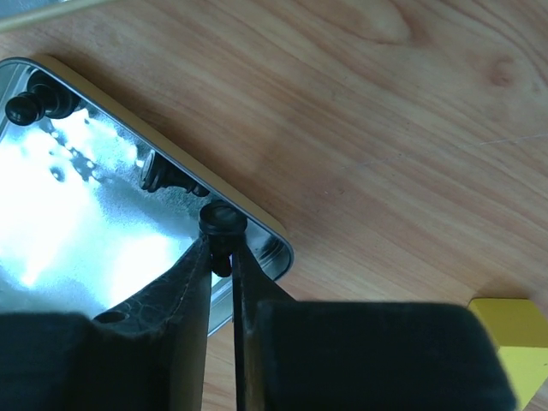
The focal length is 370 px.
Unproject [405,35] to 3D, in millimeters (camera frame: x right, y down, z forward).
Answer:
(38, -49, 109)

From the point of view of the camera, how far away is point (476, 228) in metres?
0.149

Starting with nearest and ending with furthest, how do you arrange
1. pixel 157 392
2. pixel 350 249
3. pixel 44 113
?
pixel 157 392
pixel 44 113
pixel 350 249

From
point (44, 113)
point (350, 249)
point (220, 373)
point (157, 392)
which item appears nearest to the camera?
point (157, 392)

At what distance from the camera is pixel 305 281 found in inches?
6.46

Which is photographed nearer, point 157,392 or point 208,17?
point 157,392

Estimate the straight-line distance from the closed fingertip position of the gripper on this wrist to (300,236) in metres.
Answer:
0.032

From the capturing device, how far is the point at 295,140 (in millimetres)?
127

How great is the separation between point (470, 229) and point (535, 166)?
0.031 metres

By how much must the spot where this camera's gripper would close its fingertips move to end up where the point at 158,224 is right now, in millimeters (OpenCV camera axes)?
(-25, -9, -3)

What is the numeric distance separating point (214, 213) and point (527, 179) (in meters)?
0.112

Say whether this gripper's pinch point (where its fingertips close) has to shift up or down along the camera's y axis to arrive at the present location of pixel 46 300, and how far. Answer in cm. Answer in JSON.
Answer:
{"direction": "down", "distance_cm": 2.9}

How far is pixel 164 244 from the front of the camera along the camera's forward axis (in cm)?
15.0

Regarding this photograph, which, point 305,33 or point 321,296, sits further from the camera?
point 321,296

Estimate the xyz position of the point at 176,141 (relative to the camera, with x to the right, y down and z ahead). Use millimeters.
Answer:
(-34, -22, 126)

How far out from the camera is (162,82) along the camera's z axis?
0.114 metres

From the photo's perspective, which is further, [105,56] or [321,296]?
[321,296]

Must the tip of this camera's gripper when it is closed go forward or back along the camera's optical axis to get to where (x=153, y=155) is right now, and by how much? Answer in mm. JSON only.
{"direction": "back", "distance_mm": 26}

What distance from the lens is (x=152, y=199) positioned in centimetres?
13.8

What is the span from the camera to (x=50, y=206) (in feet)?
0.454

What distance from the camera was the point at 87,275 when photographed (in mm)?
160

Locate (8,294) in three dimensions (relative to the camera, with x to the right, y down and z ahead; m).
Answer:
(-0.130, 0.044, 0.167)

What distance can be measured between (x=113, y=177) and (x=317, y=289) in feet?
0.325

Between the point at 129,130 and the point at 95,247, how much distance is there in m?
0.064

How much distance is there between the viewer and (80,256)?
0.154 meters

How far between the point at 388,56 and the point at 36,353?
11.4cm

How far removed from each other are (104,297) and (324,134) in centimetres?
12.7
